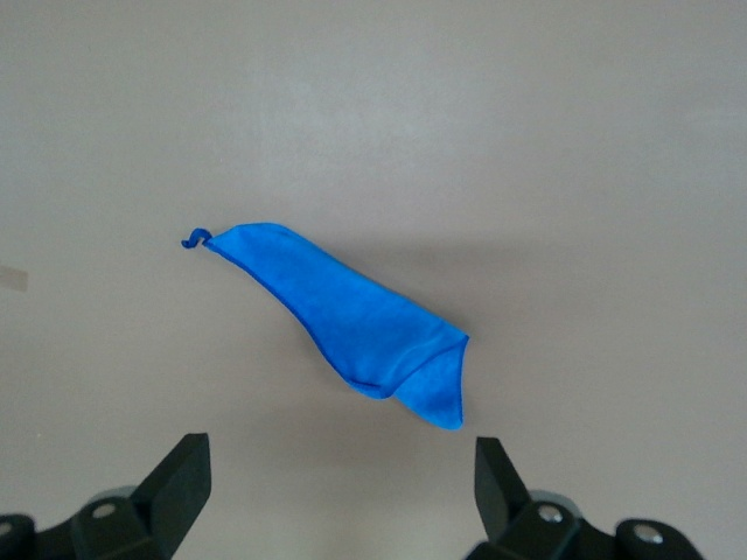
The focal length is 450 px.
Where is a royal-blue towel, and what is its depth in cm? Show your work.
Location: (388, 344)
Opposite edges: (193, 233), (460, 390)
Size in the image = √((460 - 193)² + (390 - 233)²) = 310 px
True size ≈ 34.5 cm
Distance from the camera = focal length × true size / size in the image = 450 × 34.5 / 310 = 50.1 cm
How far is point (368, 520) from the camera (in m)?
0.57
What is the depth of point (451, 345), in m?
0.50
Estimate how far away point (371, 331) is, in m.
0.50
